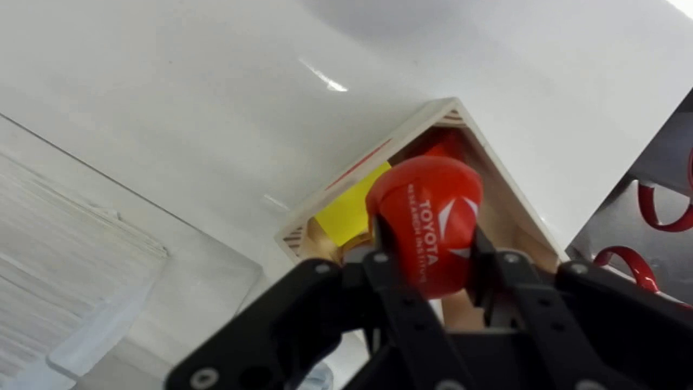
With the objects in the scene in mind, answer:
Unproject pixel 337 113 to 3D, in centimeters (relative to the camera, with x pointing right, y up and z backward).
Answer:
(-0.8, 5.8, -27.8)

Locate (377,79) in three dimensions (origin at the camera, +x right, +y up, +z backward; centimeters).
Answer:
(1.9, 8.1, -27.2)

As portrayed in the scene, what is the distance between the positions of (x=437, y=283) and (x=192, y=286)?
22.5 centimetres

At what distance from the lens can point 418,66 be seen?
0.270 meters

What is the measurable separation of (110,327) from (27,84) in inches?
6.99

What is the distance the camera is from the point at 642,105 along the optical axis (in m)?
0.275

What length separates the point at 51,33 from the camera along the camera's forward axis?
26.8cm

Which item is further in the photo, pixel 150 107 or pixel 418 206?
pixel 150 107

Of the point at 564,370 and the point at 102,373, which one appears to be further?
the point at 102,373

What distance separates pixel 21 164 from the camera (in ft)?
0.946

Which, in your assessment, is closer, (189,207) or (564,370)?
(564,370)

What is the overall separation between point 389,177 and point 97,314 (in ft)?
0.602

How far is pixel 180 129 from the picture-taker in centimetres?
28.1

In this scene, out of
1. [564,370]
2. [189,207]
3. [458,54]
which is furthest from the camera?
[189,207]

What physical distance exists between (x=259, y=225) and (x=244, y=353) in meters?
0.216

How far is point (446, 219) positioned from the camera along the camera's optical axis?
0.147 metres

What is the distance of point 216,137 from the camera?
11.12 inches

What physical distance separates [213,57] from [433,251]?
0.686ft

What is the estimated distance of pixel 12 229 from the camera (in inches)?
9.35

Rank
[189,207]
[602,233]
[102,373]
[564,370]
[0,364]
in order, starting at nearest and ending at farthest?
1. [564,370]
2. [0,364]
3. [189,207]
4. [102,373]
5. [602,233]

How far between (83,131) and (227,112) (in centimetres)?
10.5

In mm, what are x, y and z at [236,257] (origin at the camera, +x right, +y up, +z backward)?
(-86, -46, -303)

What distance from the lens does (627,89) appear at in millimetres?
272
